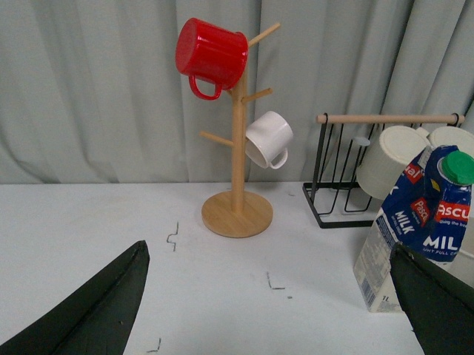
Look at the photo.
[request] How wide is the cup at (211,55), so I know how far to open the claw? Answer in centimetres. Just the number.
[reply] 8.8
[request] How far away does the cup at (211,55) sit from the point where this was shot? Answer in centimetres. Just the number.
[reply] 34.2
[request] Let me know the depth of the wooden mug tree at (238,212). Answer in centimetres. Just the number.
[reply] 51.7
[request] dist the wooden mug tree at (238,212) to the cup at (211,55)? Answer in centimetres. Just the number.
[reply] 26.9
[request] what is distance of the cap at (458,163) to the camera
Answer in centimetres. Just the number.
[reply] 27.1
